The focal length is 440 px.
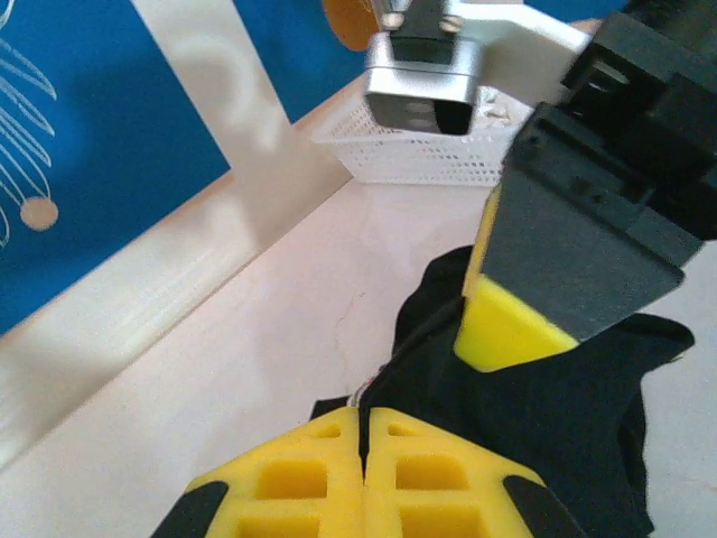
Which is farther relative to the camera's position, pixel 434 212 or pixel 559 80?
pixel 434 212

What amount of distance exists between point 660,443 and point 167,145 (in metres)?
0.600

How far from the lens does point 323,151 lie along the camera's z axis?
74.6 centimetres

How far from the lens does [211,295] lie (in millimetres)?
645

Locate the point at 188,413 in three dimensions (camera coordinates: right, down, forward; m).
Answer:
(-0.187, 0.159, 0.481)

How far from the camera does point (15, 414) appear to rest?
0.517m

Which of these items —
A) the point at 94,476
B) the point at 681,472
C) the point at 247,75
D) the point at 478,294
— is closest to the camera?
the point at 478,294

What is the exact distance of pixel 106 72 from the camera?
50.5 cm

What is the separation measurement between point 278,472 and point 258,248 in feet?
2.105

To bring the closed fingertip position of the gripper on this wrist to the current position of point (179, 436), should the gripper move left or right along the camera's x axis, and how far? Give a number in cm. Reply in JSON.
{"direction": "left", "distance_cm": 19.0}

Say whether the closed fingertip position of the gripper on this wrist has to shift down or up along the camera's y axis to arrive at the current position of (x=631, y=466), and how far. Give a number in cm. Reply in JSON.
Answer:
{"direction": "down", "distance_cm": 9.6}

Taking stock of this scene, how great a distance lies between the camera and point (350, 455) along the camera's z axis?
72 millimetres

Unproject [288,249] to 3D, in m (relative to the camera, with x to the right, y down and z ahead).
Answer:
(-0.106, -0.029, 0.664)

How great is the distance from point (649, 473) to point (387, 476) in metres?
0.311

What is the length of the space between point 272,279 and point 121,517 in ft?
1.046

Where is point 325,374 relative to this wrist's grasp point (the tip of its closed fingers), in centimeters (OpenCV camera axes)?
(-3.6, 7.5, 36.1)

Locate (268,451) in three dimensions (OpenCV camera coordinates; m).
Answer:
(-0.015, 0.030, 0.073)

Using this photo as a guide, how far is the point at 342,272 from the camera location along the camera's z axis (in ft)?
1.883

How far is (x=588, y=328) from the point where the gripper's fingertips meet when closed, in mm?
77

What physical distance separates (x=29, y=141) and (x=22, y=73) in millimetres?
68

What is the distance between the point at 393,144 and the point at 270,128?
0.196 meters

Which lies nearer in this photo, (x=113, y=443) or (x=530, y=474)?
(x=530, y=474)

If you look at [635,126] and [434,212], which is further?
[434,212]

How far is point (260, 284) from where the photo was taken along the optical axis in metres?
0.620

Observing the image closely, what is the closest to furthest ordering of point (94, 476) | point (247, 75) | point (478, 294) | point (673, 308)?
point (478, 294) < point (673, 308) < point (94, 476) < point (247, 75)

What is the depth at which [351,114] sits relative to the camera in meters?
0.738

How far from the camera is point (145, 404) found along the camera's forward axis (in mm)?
517
